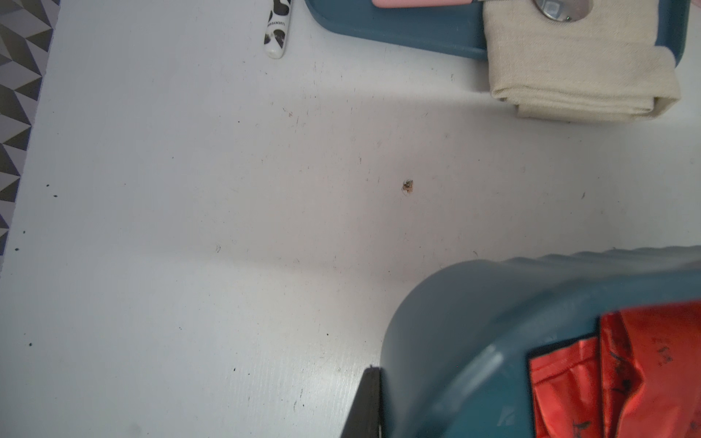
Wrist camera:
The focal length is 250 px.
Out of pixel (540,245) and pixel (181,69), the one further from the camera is pixel (181,69).
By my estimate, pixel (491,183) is twenty centimetres from the camera.
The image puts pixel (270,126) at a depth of twenty-two centimetres.
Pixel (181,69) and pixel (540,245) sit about thirty-five centimetres from each other.
